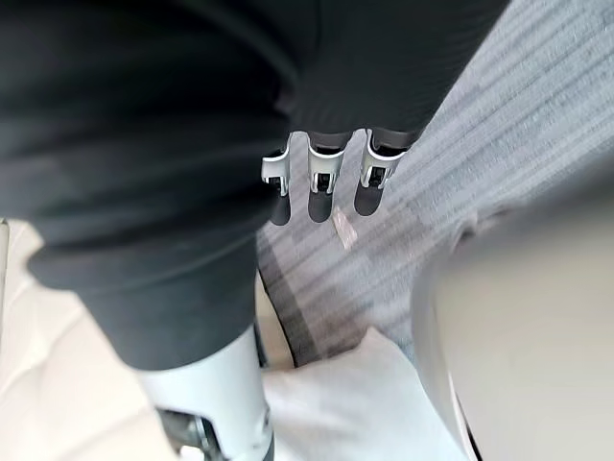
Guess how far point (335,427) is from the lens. about 14.2 inches
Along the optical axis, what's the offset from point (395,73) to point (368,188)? about 3.6 inches
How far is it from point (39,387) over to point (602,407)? about 31.2 inches
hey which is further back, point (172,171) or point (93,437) point (93,437)
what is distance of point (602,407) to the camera about 2.6 inches
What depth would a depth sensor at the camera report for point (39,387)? about 21.8 inches
